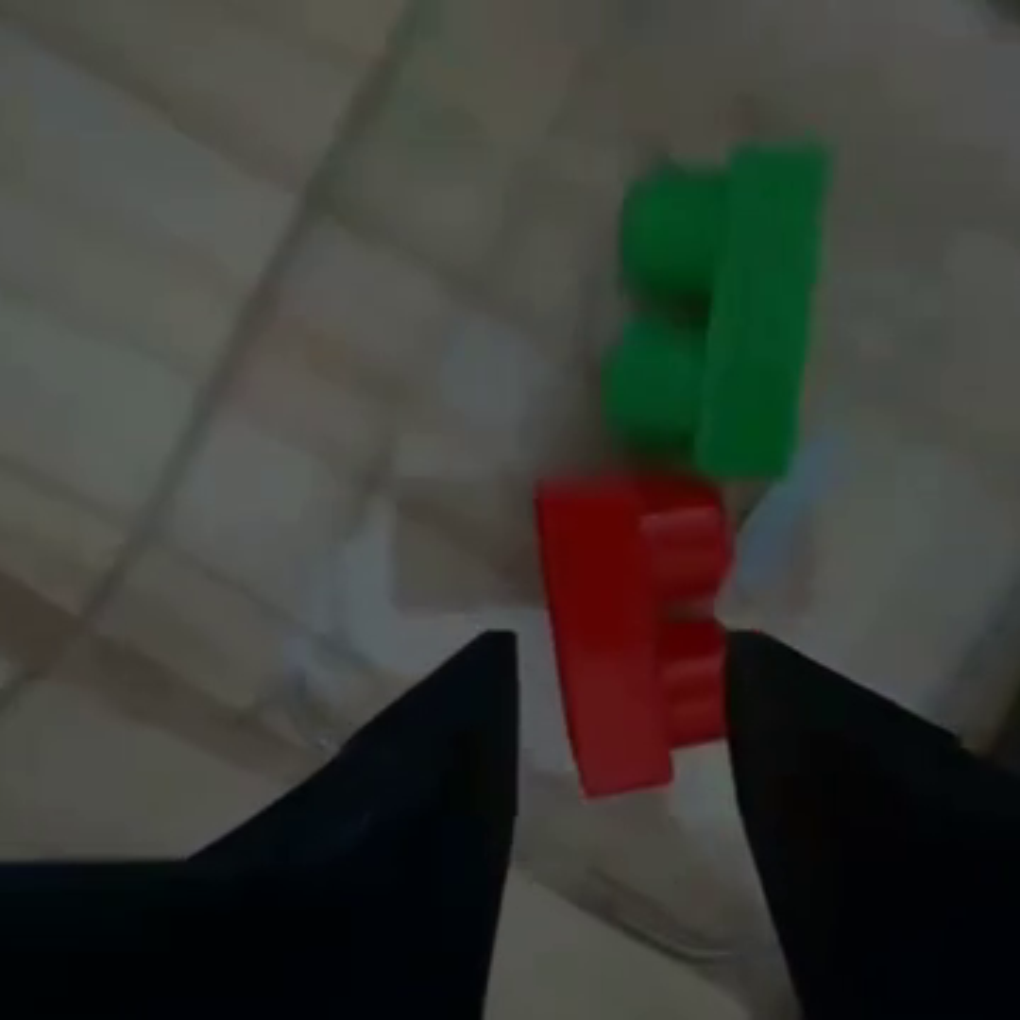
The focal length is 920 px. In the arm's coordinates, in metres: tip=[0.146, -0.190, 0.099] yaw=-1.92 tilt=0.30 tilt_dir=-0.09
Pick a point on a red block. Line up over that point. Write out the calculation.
Red block: at (636, 630)
Spot straight below the gripper: (623, 585)
Offset right in the image ≈ 0.003 m
Offset up in the image ≈ -0.008 m
Image right, in the arm's axes = (cos(yaw), sin(yaw)) = (cos(-1.92), sin(-1.92)) = (-0.342, -0.940)
Image up, in the arm's axes = (-sin(yaw), cos(yaw)) = (0.940, -0.342)
Move = offset right · image right + offset up · image up = 0.003 · (-0.342, -0.940) + (-0.008) · (0.940, -0.342) = (-0.009, 0.000) m
New position = tip + move = (0.146, -0.190) + (-0.009, 0.000) = (0.137, -0.190) m
Distance to move = √((-0.009)² + 0.000²) = 0.009 m
Lined up before moving (within 0.02 m)? 0.009 < 0.02, so yes
